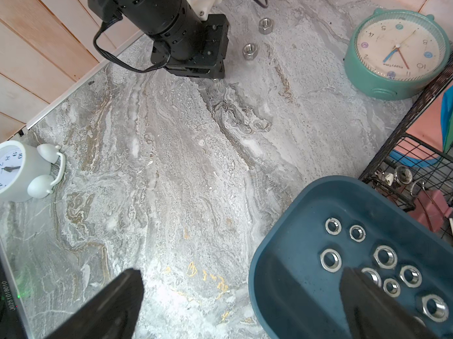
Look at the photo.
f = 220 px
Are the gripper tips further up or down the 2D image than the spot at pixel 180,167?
down
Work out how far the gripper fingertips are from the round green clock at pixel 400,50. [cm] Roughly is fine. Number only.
36
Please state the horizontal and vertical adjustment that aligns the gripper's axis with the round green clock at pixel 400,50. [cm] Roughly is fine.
right by 22; up by 7
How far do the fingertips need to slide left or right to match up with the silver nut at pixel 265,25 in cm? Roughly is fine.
right by 4
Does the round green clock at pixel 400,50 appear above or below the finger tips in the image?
above
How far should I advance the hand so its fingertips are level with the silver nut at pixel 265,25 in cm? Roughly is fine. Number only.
40
